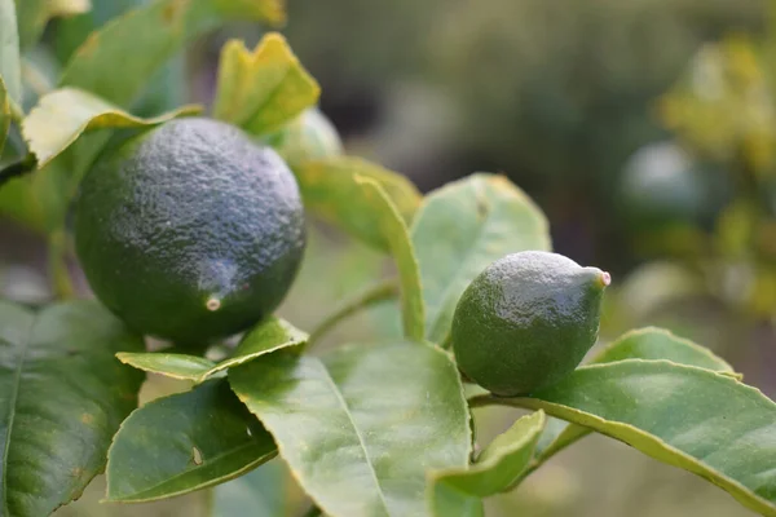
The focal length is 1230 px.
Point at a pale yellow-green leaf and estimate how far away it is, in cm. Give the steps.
Pixel: (78, 120)
Opposite edges: (22, 128), (197, 106)
Apparent size = √((197 - 22)² + (128 - 106)²) = 176 px
Physical size ≈ 4.1 cm
Distance = focal length · physical size / apparent size = 1230 · 4.1 / 176 = 28.7 cm
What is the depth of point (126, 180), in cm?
28.6
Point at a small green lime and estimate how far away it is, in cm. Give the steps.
Pixel: (189, 232)
Opposite edges: (75, 232), (303, 229)
Apparent size = √((303 - 75)² + (232 - 229)²) = 228 px
Physical size ≈ 5.3 cm
Distance = focal length · physical size / apparent size = 1230 · 5.3 / 228 = 28.6 cm
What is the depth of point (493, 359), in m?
0.266
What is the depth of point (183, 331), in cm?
28.7
